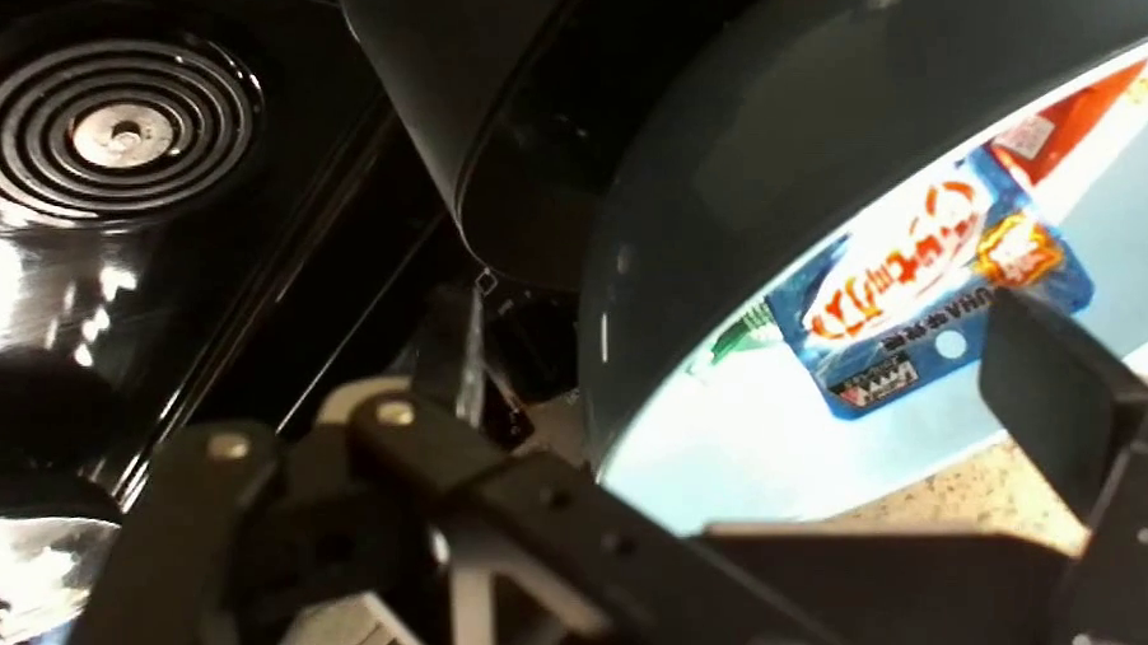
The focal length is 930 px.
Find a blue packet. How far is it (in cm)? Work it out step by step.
Pixel: (880, 311)
Opposite edges: (789, 346), (1043, 221)
Size in pixels = sqrt((1043 - 789)**2 + (346 - 221)**2) = 283 px
Physical size ~ 8.1 cm
Distance = focal length * physical size / size in pixels = 930 * 8.1 / 283 = 26.6 cm
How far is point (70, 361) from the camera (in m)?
0.727
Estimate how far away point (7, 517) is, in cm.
72.4
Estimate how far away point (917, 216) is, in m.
0.271
